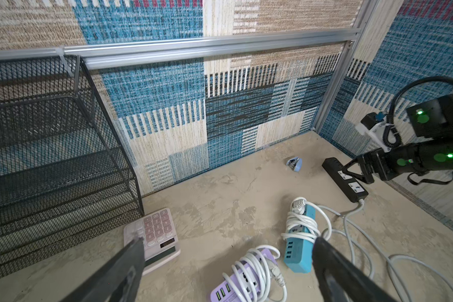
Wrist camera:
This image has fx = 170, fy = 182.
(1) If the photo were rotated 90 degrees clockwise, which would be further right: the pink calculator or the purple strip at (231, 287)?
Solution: the pink calculator
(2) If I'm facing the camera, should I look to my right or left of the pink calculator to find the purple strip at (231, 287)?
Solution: left
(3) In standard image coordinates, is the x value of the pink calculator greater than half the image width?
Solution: no
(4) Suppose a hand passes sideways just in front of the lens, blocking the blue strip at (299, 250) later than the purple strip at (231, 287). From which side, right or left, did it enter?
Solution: left
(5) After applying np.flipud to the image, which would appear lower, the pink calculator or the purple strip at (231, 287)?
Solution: the pink calculator
